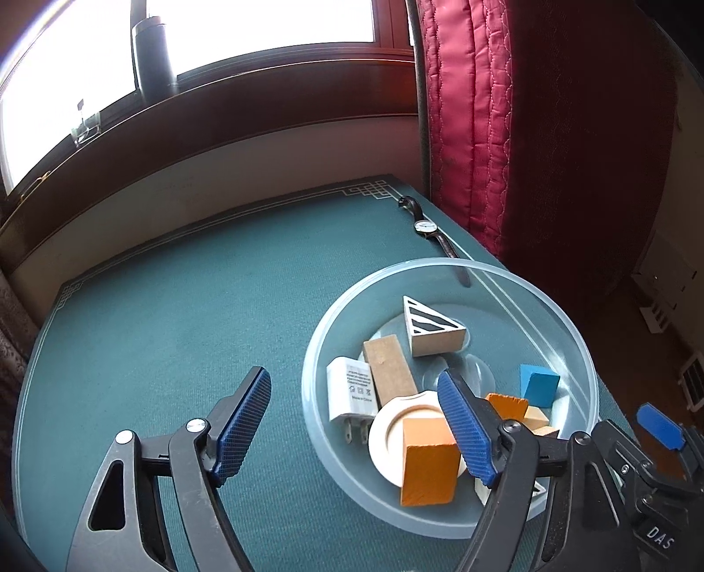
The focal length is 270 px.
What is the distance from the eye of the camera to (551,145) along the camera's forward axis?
0.716ft

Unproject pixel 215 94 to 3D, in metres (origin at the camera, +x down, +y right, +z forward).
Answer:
(-0.310, -0.207, 0.286)

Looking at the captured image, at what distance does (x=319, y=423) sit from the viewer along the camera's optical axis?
0.150 meters

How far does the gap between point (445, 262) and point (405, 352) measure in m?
0.094

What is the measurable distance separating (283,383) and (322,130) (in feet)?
1.307

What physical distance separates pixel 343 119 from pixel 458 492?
0.505 meters

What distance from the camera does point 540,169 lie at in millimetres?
240

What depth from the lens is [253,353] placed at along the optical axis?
228mm

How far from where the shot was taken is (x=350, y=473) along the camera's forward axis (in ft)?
0.417

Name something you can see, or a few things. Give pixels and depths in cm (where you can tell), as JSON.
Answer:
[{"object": "blue cube", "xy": [539, 383], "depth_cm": 16.7}, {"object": "plain wooden bar", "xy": [390, 368], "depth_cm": 19.4}, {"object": "white ring", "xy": [393, 432]}, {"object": "white charger plug", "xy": [352, 392], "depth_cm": 16.8}, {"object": "clear plastic bowl", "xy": [568, 317]}, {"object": "striped triangular block", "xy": [434, 328], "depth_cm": 19.7}]

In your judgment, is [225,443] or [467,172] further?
[467,172]

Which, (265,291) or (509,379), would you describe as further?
(265,291)

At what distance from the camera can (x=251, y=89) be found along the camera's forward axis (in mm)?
301

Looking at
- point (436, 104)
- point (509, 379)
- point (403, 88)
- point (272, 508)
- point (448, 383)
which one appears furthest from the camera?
point (403, 88)

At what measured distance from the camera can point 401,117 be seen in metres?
0.412

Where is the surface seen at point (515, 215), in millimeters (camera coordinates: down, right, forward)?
(-102, 201, 280)

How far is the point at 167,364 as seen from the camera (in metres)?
0.220

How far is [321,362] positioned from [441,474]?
110mm
